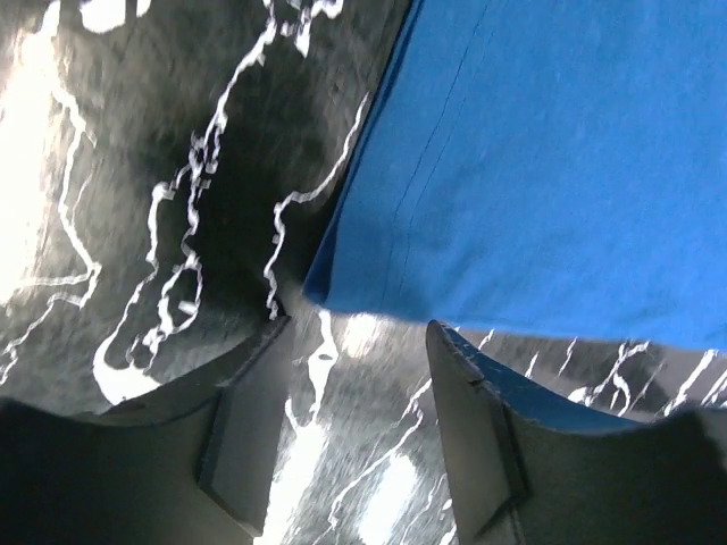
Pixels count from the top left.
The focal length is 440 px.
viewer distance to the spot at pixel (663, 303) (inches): 8.9
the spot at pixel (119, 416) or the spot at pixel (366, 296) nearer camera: spot at pixel (119, 416)
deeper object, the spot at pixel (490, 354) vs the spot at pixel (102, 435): spot at pixel (490, 354)
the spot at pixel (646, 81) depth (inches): 6.4
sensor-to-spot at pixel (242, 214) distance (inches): 5.1
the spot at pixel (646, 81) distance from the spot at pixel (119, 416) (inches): 7.7
